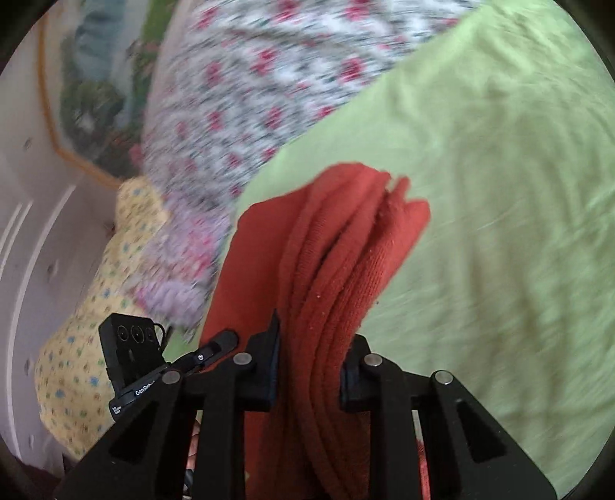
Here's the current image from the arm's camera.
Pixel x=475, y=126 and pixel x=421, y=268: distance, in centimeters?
Best guess: 14.4 centimeters.
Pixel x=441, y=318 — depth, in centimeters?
14.1 centimeters or so.
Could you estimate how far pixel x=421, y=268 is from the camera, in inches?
6.7 inches.
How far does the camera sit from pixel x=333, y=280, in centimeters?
About 9.1 centimeters from the camera.
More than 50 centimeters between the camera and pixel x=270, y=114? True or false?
false
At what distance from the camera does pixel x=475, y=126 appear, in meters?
Around 0.151 meters.
